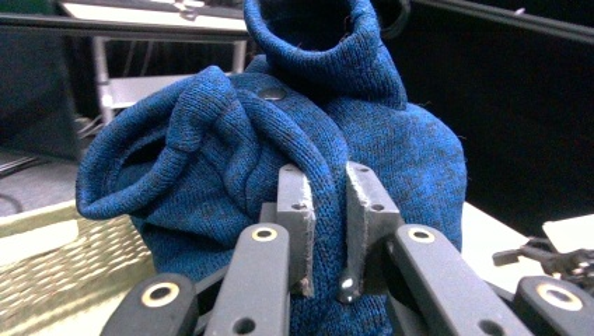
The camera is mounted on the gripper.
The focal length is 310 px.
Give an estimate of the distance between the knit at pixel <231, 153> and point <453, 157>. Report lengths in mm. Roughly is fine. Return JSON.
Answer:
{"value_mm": 118}
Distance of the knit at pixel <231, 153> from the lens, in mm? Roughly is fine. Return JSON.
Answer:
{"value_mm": 111}
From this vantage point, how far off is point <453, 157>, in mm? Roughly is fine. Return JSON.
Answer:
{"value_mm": 161}
